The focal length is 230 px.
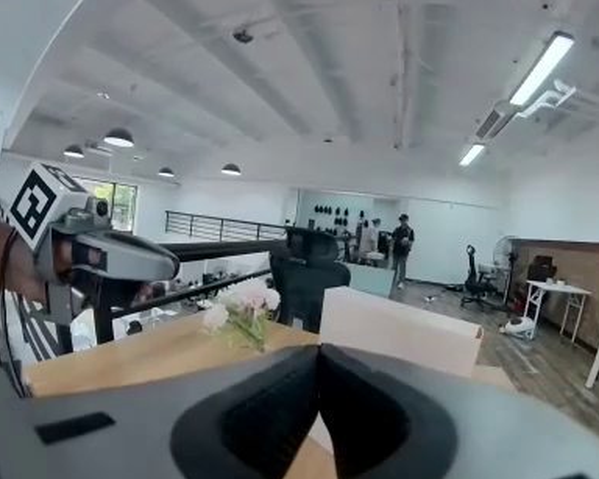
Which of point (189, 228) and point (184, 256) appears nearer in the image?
point (184, 256)

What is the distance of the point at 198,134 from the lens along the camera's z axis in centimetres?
574.3

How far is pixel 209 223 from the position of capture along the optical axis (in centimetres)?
588.2

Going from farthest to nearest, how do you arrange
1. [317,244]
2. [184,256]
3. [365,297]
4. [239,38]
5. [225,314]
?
[239,38], [317,244], [184,256], [225,314], [365,297]

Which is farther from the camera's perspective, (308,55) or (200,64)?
(200,64)

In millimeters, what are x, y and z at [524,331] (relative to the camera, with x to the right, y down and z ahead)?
(3006, 1294, 2260)

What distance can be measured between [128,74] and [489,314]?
7.766 m

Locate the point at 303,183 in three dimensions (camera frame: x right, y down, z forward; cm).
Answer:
(8.5, -137.2, 563.7)

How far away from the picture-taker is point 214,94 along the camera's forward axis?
14.207 feet

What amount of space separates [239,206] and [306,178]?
184.0cm

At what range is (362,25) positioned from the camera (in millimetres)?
2091

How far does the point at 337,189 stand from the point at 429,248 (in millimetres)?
2708

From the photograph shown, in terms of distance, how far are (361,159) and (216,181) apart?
380.6cm

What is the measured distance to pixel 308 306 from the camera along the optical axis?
1268mm

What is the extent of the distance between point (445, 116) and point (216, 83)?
4.356 meters

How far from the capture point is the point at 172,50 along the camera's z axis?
2906 mm

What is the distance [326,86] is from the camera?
349.5 cm

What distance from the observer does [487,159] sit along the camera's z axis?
14.595ft

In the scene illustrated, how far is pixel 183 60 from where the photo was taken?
3.156 meters

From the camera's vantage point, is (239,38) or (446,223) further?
(446,223)

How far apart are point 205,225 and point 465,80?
241.84 inches

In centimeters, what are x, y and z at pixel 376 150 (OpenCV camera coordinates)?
(186.2, -217.5, 530.6)

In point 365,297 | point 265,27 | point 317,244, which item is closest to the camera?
point 365,297
